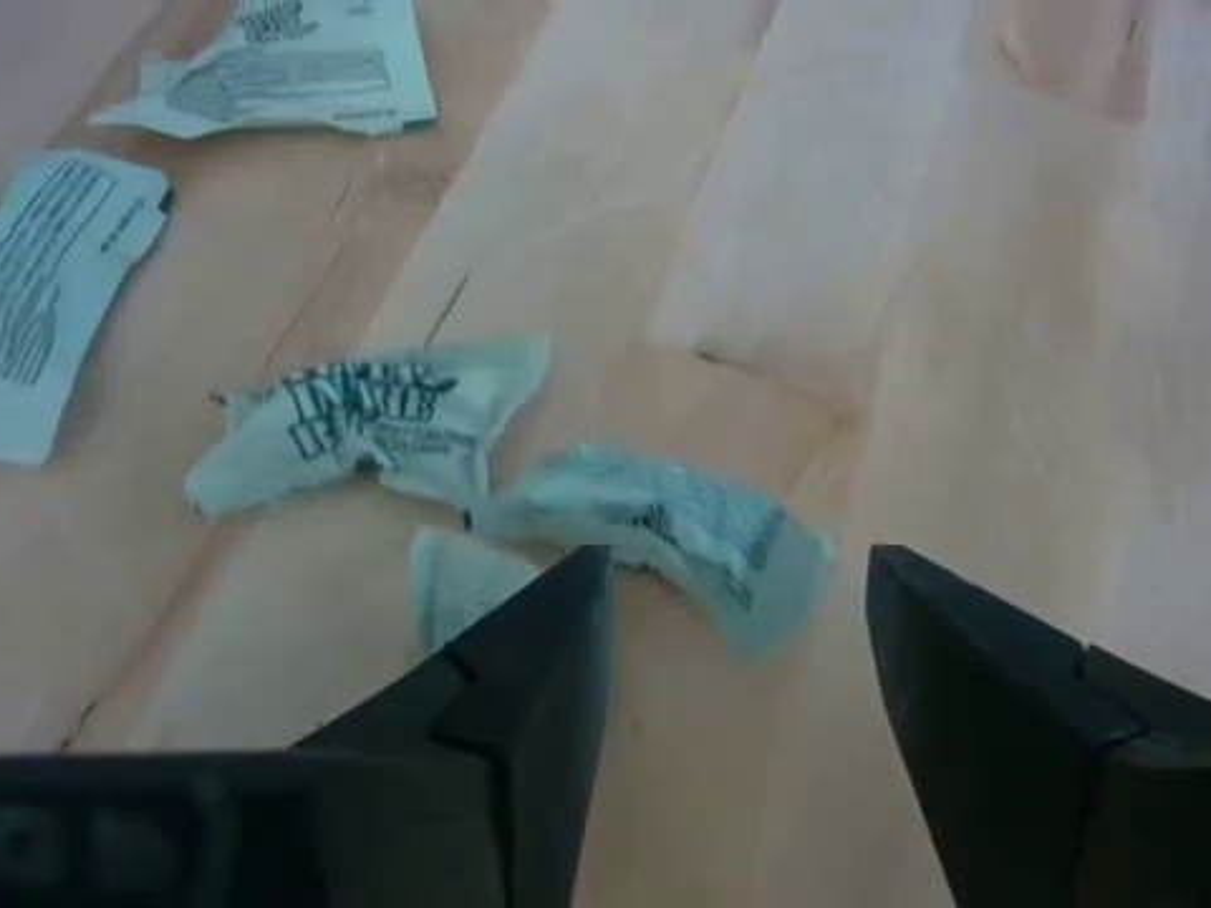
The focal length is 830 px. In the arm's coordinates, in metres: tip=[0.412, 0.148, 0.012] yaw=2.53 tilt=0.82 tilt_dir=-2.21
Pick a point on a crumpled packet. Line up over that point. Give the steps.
Crumpled packet: at (662, 525)
Spot straight below the gripper: (754, 607)
Offset right in the picture ≈ -0.013 m
Offset up in the picture ≈ 0.012 m
Picture right, in the arm's axes = (cos(yaw), sin(yaw)) = (cos(2.53), sin(2.53)) = (-0.819, 0.574)
Picture up, in the arm's axes = (-sin(yaw), cos(yaw)) = (-0.574, -0.819)
Move = offset right * picture right + offset up * picture up = -0.013 * (-0.819, 0.574) + 0.012 * (-0.574, -0.819) = (0.004, -0.017) m
Goal = tip + move = (0.412, 0.148) + (0.004, -0.017) = (0.416, 0.131) m
Length of the move = sqrt(0.004^2 + (-0.017)^2) = 0.017 m
Lined up already (within 0.02 m)? 0.017 < 0.02, so yes
